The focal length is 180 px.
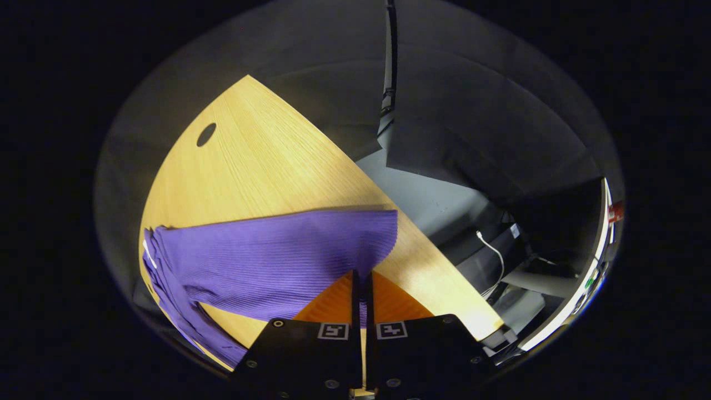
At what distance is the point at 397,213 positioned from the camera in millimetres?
138

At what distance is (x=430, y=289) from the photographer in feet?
0.44

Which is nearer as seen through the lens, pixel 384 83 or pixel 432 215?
pixel 384 83

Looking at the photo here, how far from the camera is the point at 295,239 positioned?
14.2 cm

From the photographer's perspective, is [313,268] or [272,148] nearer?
[313,268]

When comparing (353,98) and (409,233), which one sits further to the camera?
(353,98)

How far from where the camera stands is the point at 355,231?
13.8cm

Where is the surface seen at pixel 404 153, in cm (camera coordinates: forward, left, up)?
(79.6, -22.7, 27.7)

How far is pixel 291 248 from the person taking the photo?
14.1cm

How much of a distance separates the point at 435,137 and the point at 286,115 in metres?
0.58

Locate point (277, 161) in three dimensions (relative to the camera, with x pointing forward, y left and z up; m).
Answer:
(0.165, 0.081, 0.051)

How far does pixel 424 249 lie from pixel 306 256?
0.325 ft

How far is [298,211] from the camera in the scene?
155 millimetres

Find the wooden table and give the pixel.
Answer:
[260,166]

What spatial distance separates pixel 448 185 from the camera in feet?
2.91

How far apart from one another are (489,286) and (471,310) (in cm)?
40.0

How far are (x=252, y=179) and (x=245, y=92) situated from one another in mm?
213

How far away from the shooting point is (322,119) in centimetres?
55.8
